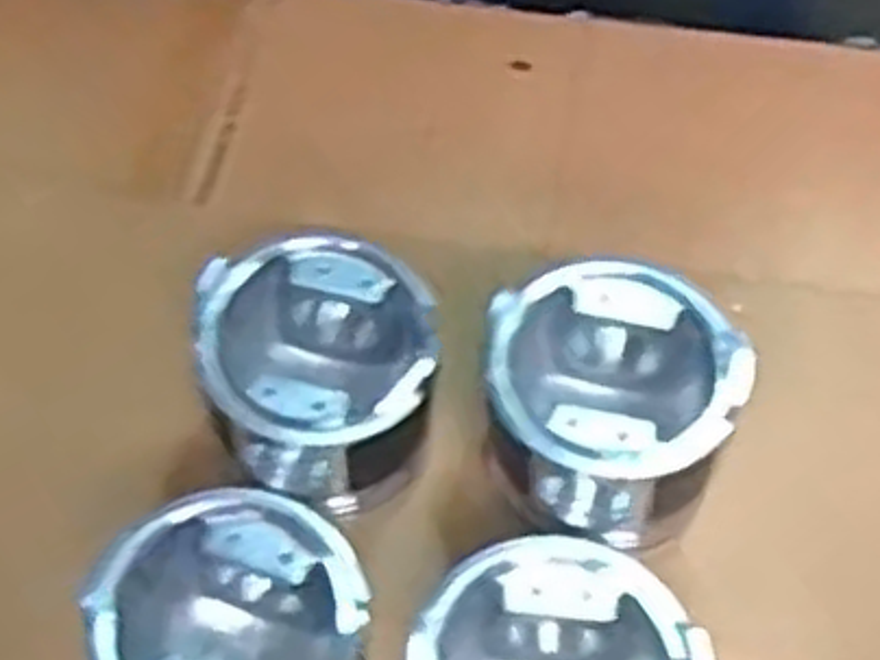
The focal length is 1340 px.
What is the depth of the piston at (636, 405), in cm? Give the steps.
Endpoints: (623, 259), (623, 550)
True size ≈ 12.4 cm
Apparent size = 550 − 259 = 291 px
Distance = focal length × true size ÷ apparent size = 1340 × 12.4 ÷ 291 = 57.1 cm
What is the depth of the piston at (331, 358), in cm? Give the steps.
Endpoints: (333, 232), (335, 518)
True size ≈ 12.5 cm
Apparent size = √((335 − 333)² + (518 − 232)²) = 286 px
Distance = focal length × true size ÷ apparent size = 1340 × 12.5 ÷ 286 = 58.6 cm
